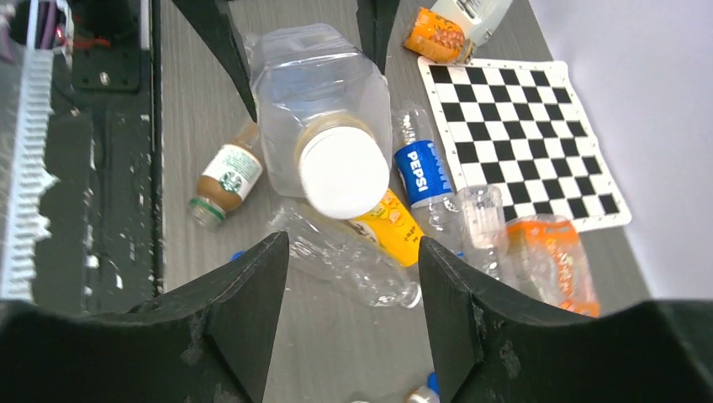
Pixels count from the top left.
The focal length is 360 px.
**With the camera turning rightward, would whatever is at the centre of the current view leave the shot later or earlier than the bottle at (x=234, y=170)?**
Later

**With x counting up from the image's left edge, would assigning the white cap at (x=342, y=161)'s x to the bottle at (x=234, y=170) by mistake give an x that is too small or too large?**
Too large

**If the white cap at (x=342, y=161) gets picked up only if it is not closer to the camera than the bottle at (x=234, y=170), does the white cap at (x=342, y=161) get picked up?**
No

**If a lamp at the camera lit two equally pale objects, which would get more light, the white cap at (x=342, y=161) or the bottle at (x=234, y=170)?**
The white cap

